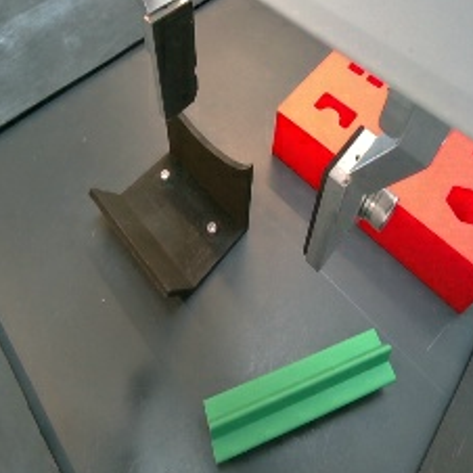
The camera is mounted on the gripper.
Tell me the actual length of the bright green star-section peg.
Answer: 15 cm
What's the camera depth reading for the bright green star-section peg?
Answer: 25 cm
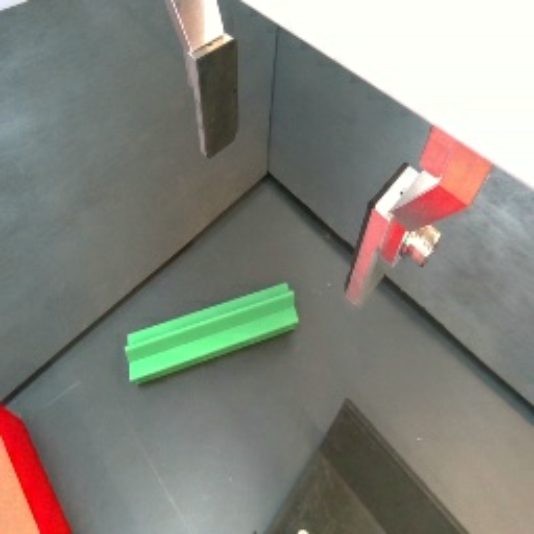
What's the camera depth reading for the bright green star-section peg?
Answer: 29 cm
